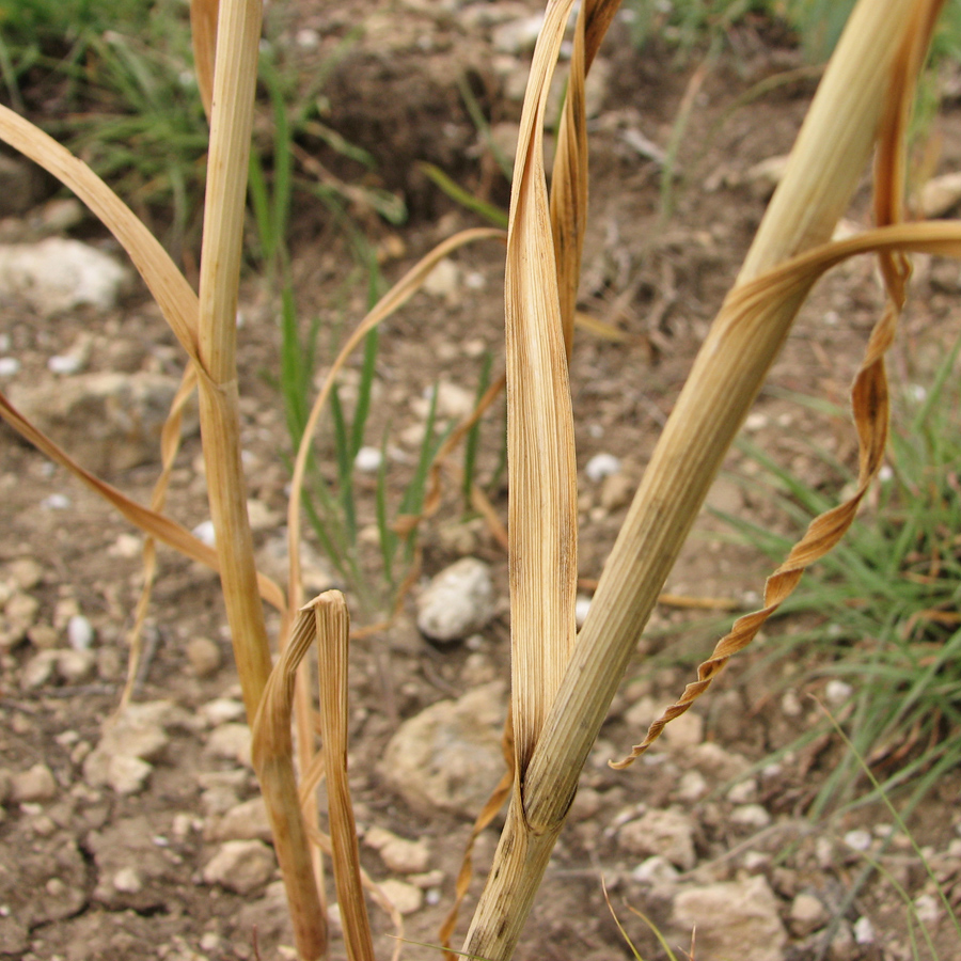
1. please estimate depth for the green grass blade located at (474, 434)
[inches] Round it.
Approximately 20 inches.
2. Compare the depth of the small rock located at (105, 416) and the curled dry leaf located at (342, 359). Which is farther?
the small rock
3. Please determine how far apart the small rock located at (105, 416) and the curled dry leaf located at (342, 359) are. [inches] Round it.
That's roughly 9 inches.
